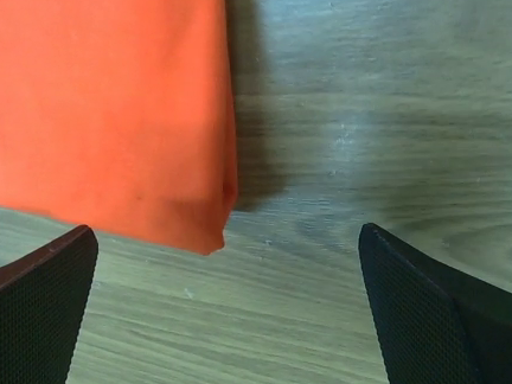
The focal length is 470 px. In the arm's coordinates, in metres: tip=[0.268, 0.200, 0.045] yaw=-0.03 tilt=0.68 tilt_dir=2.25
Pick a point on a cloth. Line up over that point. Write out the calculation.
Cloth: pixel (46, 74)
Going straight down, the gripper lands at: (267, 198)
Offset right in the picture ≈ -0.087 m
Offset up in the picture ≈ 0.043 m
Picture right, in the arm's axes = (cos(yaw), sin(yaw)) = (cos(-0.03), sin(-0.03)) = (1.000, -0.030)
Picture up, in the arm's axes = (-sin(yaw), cos(yaw)) = (0.030, 1.000)
Move = offset right × picture right + offset up × picture up = -0.087 × (1.000, -0.030) + 0.043 × (0.030, 1.000) = (-0.086, 0.046) m
Target = tip + move = (0.268, 0.200) + (-0.086, 0.046) = (0.182, 0.246) m
Distance to move = √((-0.086)² + 0.046²) = 0.098 m
Already lined up (within 0.02 m)? 0.098 ≥ 0.02, so no
